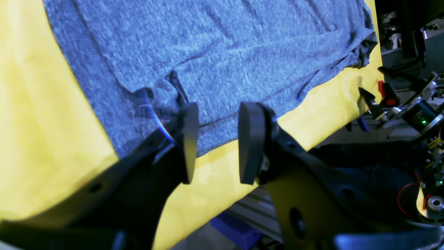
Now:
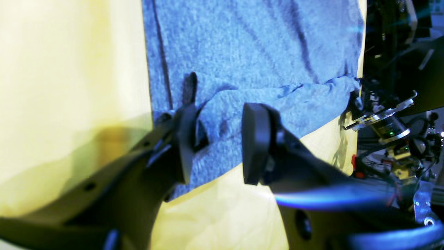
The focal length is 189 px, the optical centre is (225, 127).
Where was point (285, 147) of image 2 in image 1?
on the gripper
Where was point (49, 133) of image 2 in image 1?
out of view
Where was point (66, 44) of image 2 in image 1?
out of view
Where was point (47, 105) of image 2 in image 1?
out of view
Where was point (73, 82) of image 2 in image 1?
out of view
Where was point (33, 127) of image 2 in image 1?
out of view
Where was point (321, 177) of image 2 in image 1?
on the gripper
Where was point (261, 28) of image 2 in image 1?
out of view
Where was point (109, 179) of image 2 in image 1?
on the gripper
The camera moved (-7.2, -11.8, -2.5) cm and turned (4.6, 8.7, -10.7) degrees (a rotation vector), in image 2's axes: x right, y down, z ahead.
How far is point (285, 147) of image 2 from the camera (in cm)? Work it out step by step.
In image 1: it moves with the camera, so can't triangulate
Estimated depth ~ 8.1 cm
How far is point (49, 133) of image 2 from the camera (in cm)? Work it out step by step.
In image 1: out of view, so can't triangulate
Estimated depth ~ 9.1 cm
